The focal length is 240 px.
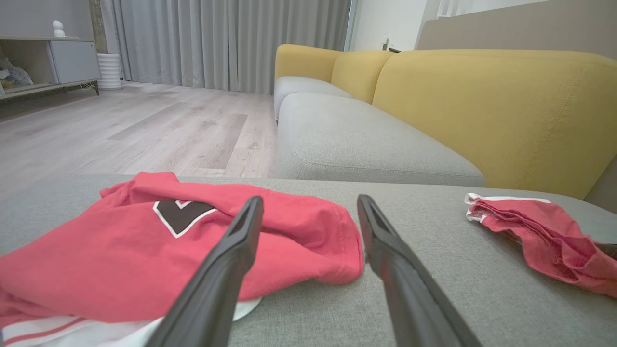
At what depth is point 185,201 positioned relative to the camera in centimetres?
20.0

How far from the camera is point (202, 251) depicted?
178 mm

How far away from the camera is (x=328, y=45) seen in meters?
3.25

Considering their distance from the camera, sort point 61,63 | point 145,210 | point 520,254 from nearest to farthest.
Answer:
point 145,210, point 520,254, point 61,63

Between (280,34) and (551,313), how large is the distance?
11.979 feet

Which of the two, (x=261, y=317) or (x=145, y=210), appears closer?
(x=261, y=317)

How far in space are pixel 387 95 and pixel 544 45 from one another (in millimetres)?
692

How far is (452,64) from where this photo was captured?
0.91 metres

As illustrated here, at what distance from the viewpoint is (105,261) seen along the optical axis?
0.495 feet

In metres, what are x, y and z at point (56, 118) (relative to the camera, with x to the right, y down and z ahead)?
(-1.730, -0.452, 1.525)

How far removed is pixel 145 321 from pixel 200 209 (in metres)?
0.09

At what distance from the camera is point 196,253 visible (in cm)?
17.5

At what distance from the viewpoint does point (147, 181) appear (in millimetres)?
203

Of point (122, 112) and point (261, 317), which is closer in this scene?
point (261, 317)

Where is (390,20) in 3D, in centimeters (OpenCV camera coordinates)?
(69.8, -141.5, 200.6)

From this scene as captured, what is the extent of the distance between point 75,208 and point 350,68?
212.2 centimetres

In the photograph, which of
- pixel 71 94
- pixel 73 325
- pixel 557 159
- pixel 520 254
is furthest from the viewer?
pixel 71 94

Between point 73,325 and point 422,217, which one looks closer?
point 73,325

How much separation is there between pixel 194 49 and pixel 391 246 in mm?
3759

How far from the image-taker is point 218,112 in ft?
7.16

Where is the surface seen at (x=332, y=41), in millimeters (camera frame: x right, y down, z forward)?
(325, -1987, 3246)

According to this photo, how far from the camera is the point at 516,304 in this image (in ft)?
0.64

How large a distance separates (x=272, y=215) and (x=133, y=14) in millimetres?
3917
